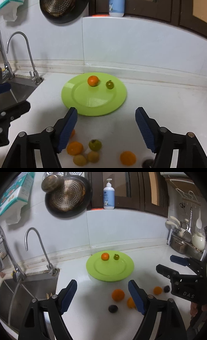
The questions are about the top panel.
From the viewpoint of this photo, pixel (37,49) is 0.443 m away.
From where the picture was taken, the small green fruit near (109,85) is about 0.369 m away.
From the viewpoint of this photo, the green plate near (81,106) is 0.306 m away.
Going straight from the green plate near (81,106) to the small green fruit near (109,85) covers 0.126 m.
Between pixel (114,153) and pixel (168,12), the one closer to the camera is pixel (114,153).
